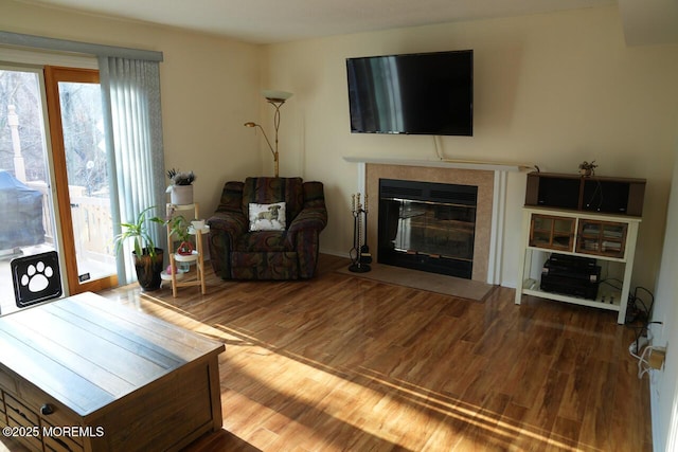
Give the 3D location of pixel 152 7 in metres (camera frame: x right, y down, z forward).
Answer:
(-1.44, -1.68, 3.68)

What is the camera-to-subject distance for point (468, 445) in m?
2.27

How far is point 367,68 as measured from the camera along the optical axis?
4500 millimetres

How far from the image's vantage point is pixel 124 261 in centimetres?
444

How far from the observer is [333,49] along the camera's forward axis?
5.00 metres

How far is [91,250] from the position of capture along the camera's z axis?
14.0ft

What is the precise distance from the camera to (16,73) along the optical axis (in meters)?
3.55

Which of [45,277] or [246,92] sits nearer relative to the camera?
[45,277]

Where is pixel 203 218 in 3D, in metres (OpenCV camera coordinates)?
(-1.47, -0.08, 5.20)

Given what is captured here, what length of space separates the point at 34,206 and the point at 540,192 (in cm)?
405

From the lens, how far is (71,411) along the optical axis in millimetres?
1837

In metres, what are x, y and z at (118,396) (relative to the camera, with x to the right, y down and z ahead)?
(-0.88, 0.68, 1.91)

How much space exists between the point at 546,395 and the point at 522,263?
1413mm

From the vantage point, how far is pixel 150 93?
14.5ft

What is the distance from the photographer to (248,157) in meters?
5.64

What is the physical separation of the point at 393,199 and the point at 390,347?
6.73 ft

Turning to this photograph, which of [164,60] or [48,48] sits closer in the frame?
[48,48]

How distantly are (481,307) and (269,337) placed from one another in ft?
5.79

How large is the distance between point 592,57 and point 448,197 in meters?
1.64

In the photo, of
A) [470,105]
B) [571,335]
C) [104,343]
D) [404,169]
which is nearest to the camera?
[104,343]

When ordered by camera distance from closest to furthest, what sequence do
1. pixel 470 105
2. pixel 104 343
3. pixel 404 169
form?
pixel 104 343
pixel 470 105
pixel 404 169

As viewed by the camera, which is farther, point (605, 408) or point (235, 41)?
point (235, 41)

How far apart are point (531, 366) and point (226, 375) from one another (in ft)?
6.20
